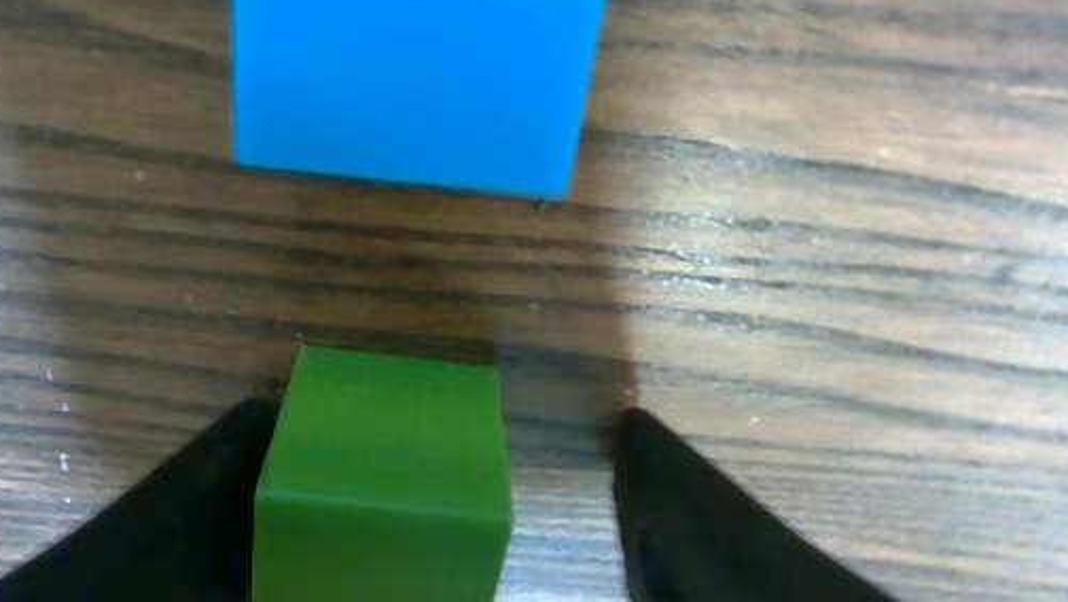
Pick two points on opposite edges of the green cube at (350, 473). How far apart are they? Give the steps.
True size ≈ 2.6 cm
Opposite edges: (261, 473), (509, 473)
Apparent size = 509 − 261 = 248 px
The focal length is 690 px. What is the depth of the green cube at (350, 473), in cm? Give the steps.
Distance = focal length × true size ÷ apparent size = 690 × 2.6 ÷ 248 = 7.2 cm
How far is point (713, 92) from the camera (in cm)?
7.8
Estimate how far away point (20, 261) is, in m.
0.09
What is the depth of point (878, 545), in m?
0.11
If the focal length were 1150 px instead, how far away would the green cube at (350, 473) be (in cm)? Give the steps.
Distance = focal length × true size ÷ apparent size = 1150 × 2.6 ÷ 248 = 12.1 cm
